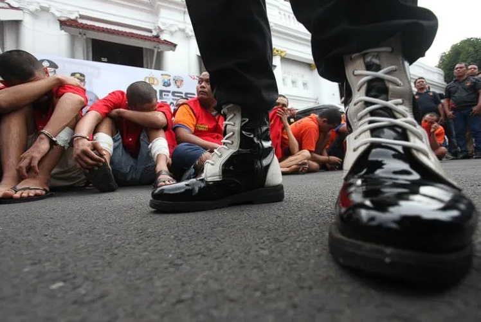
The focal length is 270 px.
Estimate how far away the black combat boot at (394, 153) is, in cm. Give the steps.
Edges: (397, 36), (377, 275)
Real size ≈ 20.4 cm
Apparent size = √((397 - 377)² + (275 - 36)²) = 240 px
Distance from the camera = focal length × real size / apparent size = 270 × 20.4 / 240 = 22.9 cm
